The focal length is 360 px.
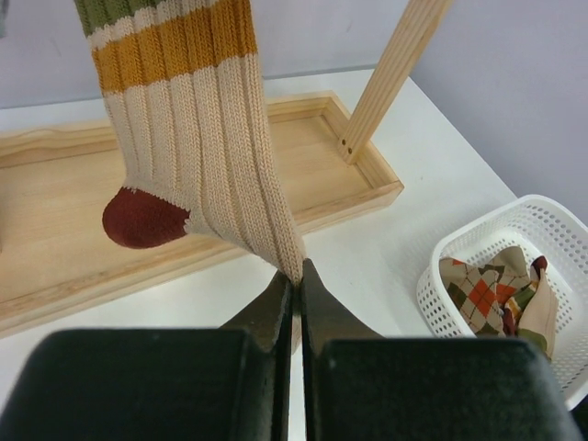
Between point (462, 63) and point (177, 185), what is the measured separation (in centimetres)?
87.3

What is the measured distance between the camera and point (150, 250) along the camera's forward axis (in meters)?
0.45

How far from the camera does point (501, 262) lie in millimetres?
569

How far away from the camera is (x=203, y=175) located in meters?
0.12

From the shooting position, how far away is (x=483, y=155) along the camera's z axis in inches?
32.77

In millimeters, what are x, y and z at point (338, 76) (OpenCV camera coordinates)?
(87, -320, 792)

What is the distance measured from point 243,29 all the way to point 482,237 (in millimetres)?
615

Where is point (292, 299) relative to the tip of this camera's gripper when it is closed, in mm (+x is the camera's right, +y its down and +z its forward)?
(0, 3, -49)

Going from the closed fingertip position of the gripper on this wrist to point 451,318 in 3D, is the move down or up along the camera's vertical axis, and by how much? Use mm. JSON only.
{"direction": "down", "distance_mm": 102}

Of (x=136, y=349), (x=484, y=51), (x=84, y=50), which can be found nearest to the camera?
(x=136, y=349)

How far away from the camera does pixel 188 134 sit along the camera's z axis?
0.378ft

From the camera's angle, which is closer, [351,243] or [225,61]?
[225,61]

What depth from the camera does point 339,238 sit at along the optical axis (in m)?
0.55

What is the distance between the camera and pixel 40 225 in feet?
1.42

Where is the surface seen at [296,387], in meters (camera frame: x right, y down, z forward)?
(-0.001, 0.043, 0.093)

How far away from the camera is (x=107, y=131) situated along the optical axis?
490mm

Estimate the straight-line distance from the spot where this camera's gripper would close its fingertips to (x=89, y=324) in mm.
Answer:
348

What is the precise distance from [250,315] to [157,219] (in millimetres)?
66

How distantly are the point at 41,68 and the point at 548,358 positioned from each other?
2.785 feet

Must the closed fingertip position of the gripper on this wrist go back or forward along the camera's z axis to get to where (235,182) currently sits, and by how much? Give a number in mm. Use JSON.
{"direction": "back", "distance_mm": 36}

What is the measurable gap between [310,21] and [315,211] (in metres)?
0.42

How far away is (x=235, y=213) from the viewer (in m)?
0.12

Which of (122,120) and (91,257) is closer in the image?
(122,120)

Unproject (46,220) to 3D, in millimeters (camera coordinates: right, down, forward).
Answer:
(-310, -1, 437)

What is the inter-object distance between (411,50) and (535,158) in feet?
1.50

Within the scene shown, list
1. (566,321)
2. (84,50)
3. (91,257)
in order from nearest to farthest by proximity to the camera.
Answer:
(91,257)
(84,50)
(566,321)

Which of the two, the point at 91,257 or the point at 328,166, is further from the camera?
the point at 328,166
